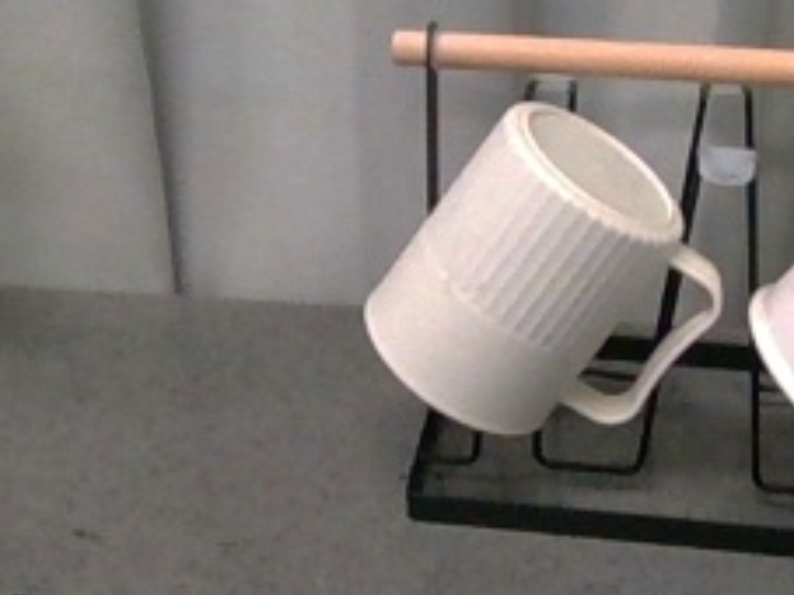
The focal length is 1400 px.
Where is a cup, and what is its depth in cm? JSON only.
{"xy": [557, 236], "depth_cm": 46.3}
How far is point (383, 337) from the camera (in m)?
0.505
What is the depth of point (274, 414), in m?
0.610
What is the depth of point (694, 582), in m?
0.518
